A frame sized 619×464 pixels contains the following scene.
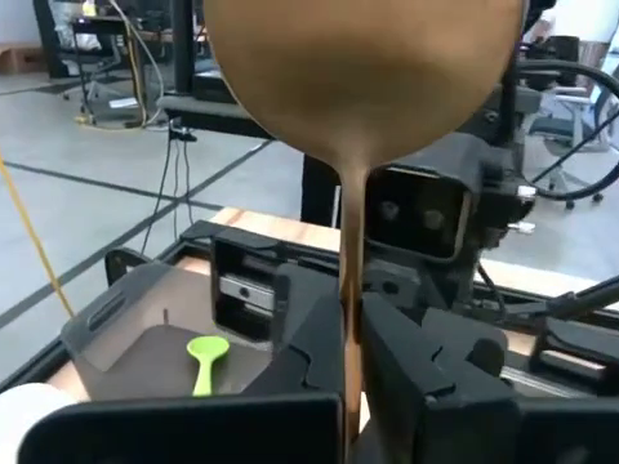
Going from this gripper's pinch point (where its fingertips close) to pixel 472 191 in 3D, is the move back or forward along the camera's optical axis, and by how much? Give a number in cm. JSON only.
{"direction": "forward", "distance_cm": 5.5}

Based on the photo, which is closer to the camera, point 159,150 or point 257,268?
point 257,268

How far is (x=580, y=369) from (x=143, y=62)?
477.5cm

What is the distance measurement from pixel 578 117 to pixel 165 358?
12.207 ft

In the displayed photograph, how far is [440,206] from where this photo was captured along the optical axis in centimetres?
17.5

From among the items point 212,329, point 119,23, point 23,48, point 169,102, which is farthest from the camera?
point 23,48

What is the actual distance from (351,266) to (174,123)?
96.7cm

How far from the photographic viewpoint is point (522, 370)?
160 millimetres

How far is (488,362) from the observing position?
0.150 meters

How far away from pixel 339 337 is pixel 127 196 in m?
2.911

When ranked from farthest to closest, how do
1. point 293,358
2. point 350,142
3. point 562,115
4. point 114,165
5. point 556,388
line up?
1. point 562,115
2. point 114,165
3. point 556,388
4. point 350,142
5. point 293,358

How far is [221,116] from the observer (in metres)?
0.892

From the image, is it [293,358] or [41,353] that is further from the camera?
[41,353]

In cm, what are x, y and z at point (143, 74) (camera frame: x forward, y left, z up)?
(420.0, 166.6, 158.7)

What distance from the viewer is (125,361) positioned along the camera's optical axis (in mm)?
436

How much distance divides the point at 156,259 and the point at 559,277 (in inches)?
23.71

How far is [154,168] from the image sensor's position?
125.05 inches

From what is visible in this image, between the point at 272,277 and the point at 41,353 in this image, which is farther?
the point at 41,353

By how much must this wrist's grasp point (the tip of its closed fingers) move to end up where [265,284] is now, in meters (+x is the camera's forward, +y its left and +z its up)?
(0.094, 0.032, -0.005)

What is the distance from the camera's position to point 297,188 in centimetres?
307.0

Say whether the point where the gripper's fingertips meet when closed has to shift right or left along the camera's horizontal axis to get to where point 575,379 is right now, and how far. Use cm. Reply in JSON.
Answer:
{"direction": "right", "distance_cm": 9.0}

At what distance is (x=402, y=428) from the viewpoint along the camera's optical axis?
0.066m

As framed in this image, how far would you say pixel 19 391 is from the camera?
30.4 centimetres

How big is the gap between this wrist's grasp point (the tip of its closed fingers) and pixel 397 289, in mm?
75

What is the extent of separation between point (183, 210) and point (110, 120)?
2.135 meters

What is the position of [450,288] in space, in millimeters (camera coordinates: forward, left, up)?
(190, -64, -26)

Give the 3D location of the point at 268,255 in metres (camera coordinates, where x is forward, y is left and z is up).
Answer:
(0.203, 0.020, -0.012)
